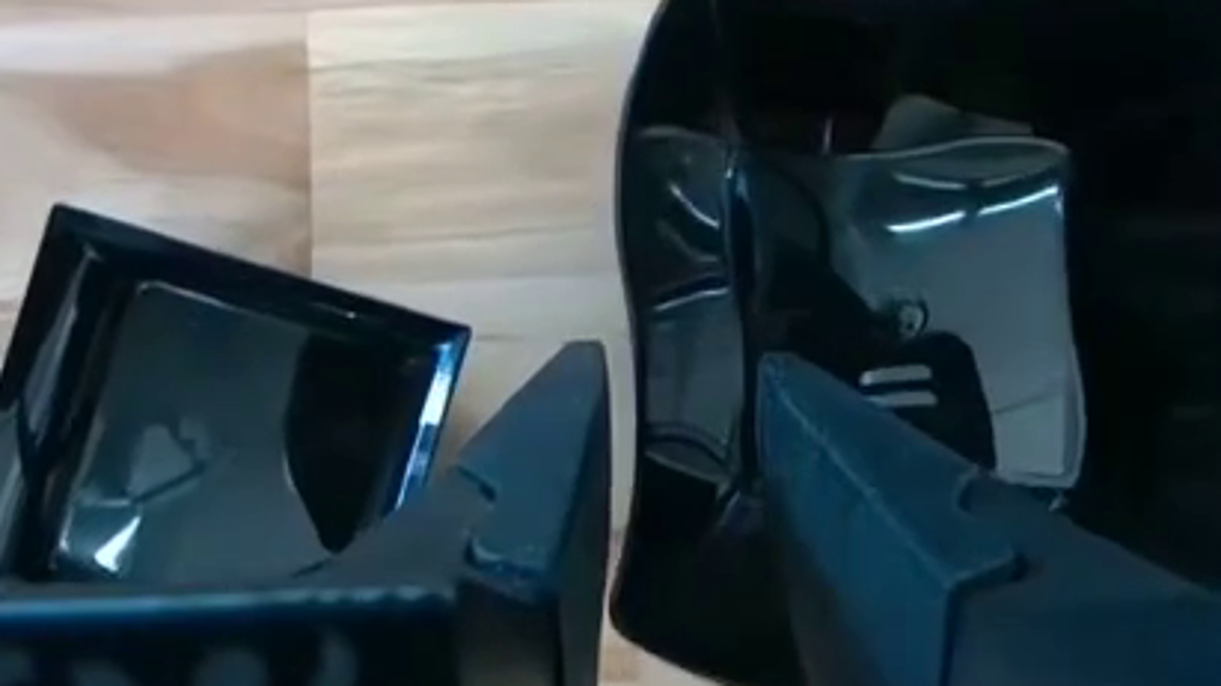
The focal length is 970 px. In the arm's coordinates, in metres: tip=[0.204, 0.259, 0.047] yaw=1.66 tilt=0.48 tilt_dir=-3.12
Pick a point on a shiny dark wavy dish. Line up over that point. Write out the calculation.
Shiny dark wavy dish: pixel (975, 185)
Spot straight below the gripper: (662, 379)
Error right in the image ≈ 0.046 m
Error up in the image ≈ 0.029 m
Image right, in the arm's axes = (cos(yaw), sin(yaw)) = (cos(1.66), sin(1.66)) = (-0.089, 0.996)
Image up, in the arm's axes = (-sin(yaw), cos(yaw)) = (-0.996, -0.089)
Move = error right * image right + error up * image up = 0.046 * (-0.089, 0.996) + 0.029 * (-0.996, -0.089) = (-0.033, 0.043) m
New position = tip + move = (0.204, 0.259) + (-0.033, 0.043) = (0.171, 0.302) m
Length of the move = sqrt((-0.033)^2 + 0.043^2) = 0.054 m
Lined up before moving (within 0.02 m)? 0.054 >= 0.02, so no
